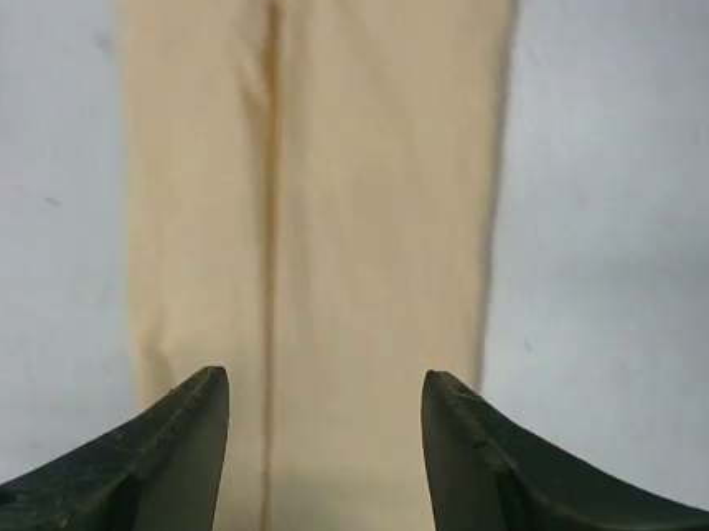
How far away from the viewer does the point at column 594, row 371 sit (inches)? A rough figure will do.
It's about 13 inches away.
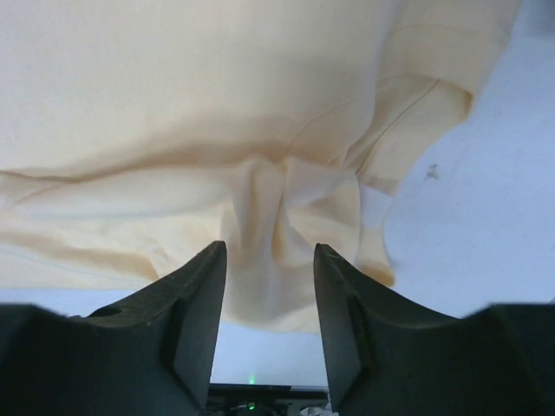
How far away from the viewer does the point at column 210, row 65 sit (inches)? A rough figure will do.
It's about 7 inches away.
